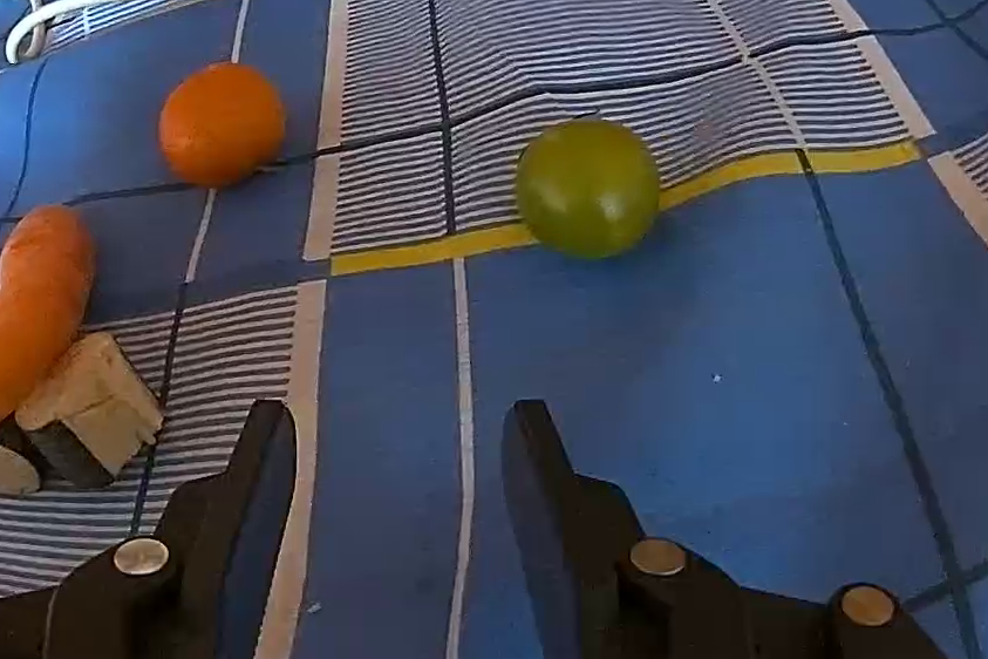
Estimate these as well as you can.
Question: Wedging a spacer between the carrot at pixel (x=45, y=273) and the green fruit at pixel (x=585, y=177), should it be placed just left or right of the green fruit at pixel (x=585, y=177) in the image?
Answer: Left.

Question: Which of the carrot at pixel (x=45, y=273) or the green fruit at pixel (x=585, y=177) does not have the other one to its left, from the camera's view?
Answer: The carrot.

